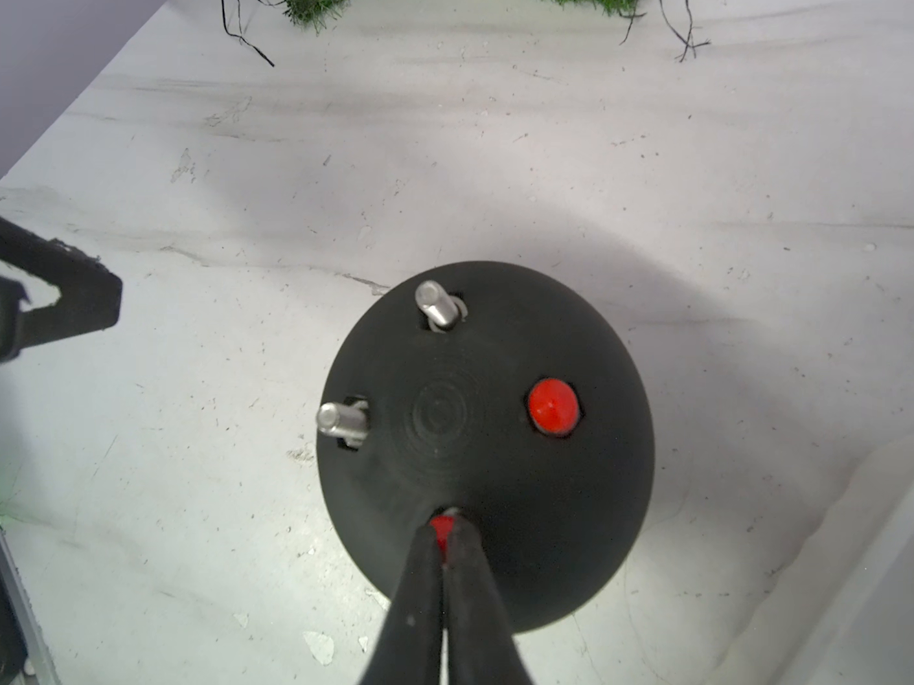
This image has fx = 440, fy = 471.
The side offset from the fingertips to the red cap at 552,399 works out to 2.7 cm right.
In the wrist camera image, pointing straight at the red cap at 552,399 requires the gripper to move up.
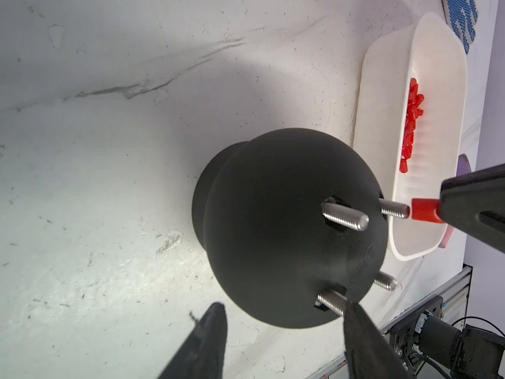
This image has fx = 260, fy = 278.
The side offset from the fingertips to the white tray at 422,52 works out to 17.4 cm right.
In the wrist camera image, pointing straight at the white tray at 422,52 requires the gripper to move up.
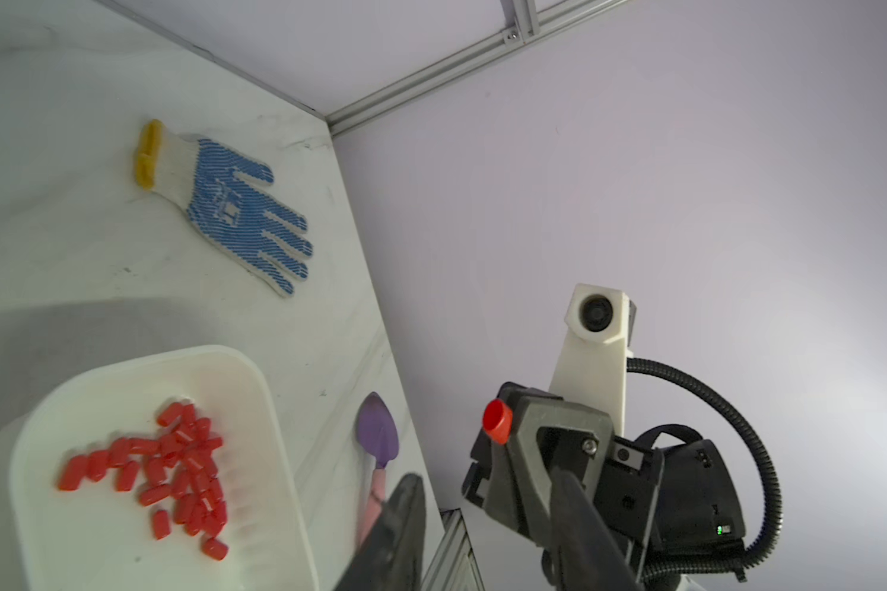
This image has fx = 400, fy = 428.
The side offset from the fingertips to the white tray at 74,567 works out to 26.2 cm left.
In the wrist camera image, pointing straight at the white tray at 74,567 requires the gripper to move down.
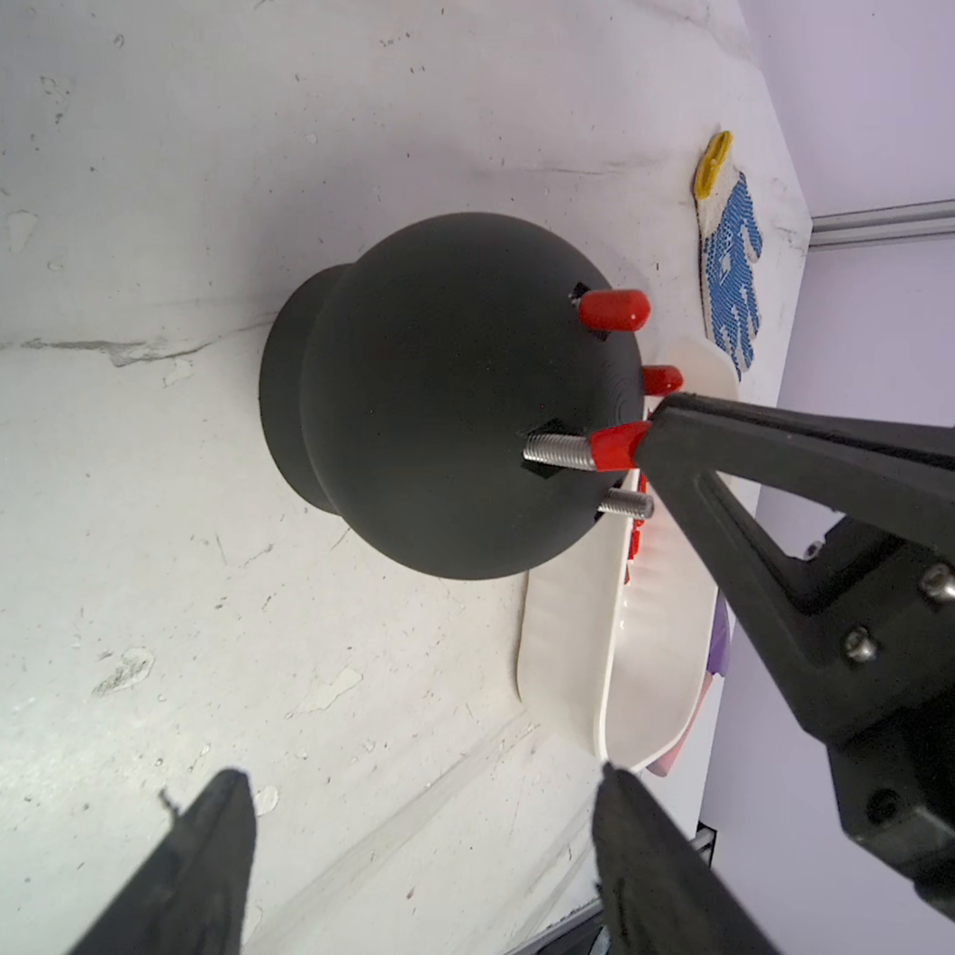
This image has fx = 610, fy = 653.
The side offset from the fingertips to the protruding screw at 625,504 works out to 5.9 cm right.
